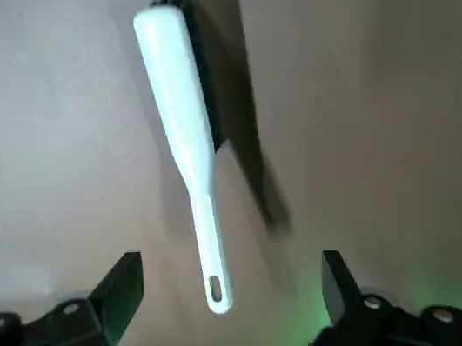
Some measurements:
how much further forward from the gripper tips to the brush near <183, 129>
The brush near <183, 129> lies ahead of the gripper tips, along the gripper axis, by 121 millimetres.

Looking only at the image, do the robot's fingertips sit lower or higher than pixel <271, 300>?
The robot's fingertips are higher in the image.

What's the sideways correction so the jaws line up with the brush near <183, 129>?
The lateral move that lines the hand up with the brush near <183, 129> is 48 millimetres to the left.

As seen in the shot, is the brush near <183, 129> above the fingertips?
Yes.

